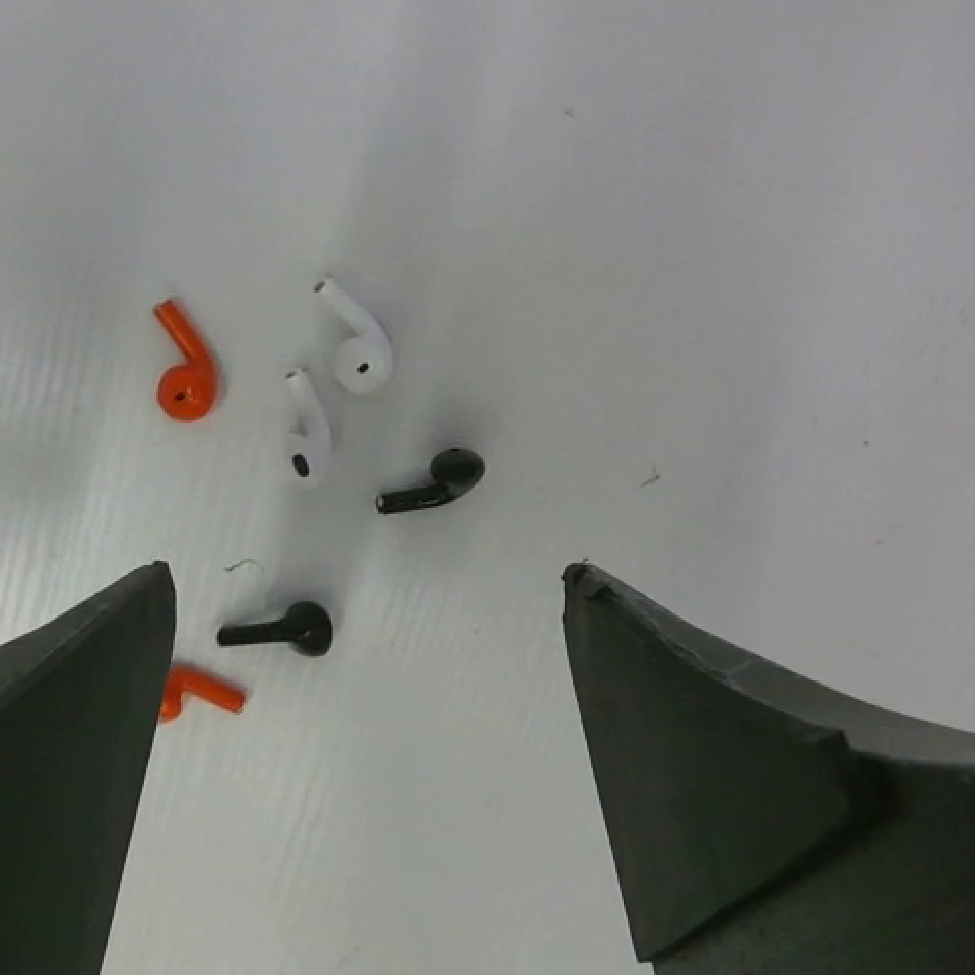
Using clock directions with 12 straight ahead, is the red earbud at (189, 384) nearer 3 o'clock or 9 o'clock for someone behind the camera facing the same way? 9 o'clock
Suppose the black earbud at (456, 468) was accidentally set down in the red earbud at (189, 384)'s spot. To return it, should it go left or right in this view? right
